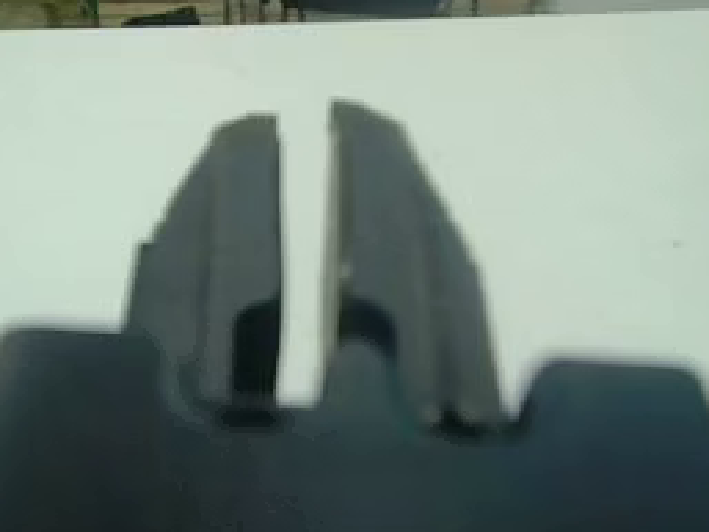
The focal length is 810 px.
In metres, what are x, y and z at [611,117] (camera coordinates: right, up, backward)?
(0.140, 0.082, -0.451)

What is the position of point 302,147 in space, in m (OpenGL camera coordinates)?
(-0.026, 0.059, -0.402)

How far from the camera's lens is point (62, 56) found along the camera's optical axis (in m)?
0.550

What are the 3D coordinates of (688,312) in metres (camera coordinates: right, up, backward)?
(0.113, -0.015, -0.287)

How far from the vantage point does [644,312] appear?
286 mm

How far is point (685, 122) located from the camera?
0.448m

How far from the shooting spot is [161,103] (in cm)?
46.2

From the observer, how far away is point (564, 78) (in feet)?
1.696

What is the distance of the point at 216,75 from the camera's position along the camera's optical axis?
507mm

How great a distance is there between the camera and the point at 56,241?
320 mm

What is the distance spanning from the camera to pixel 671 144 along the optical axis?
1.368ft

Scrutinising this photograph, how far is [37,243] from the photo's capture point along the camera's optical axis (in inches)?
12.57
